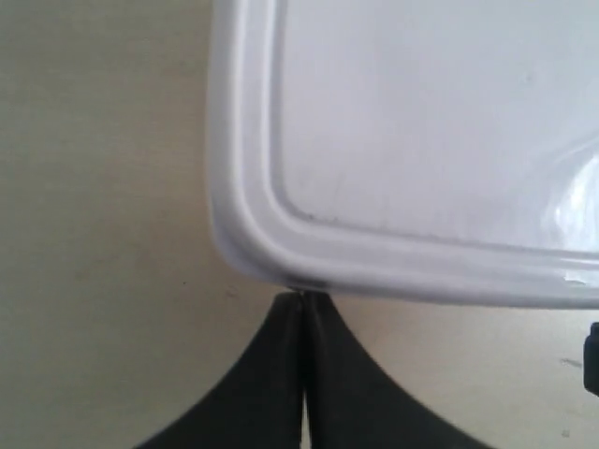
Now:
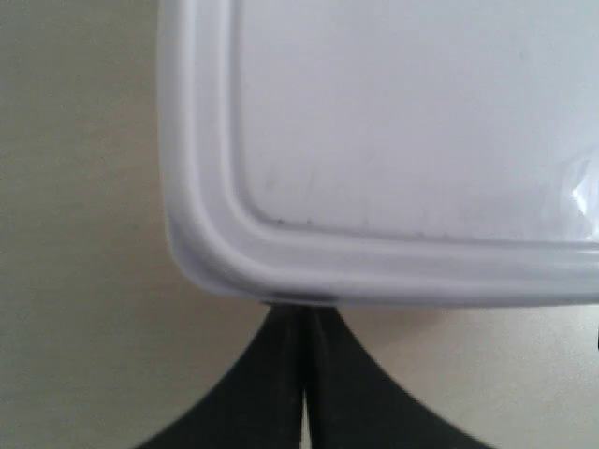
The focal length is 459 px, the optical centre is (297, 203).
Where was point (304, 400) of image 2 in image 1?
on the gripper
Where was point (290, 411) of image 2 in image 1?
on the gripper
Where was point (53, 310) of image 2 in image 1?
[113, 127]
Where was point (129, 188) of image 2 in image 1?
[178, 29]
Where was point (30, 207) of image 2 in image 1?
[93, 35]
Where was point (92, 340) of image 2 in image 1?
[146, 159]
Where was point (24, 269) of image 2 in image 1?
[88, 89]
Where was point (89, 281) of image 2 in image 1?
[143, 106]
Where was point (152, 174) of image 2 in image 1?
[198, 19]
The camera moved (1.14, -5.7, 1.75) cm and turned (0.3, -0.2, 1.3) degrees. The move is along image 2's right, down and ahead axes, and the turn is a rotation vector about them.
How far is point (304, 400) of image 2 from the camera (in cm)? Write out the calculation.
Same point in image 1: it moves with the camera, so can't triangulate
Estimated depth ≈ 10.5 cm
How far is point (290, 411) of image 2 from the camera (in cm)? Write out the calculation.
Same point in image 1: it moves with the camera, so can't triangulate
Estimated depth ≈ 6.8 cm
